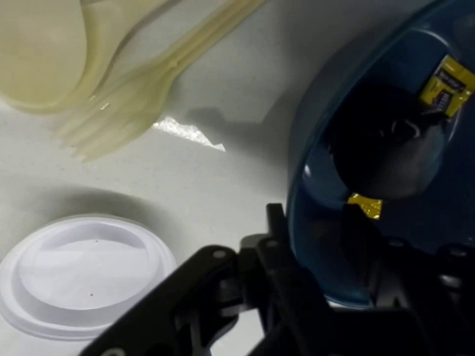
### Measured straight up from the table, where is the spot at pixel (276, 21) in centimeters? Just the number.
0.0

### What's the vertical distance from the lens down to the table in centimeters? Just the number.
17.8

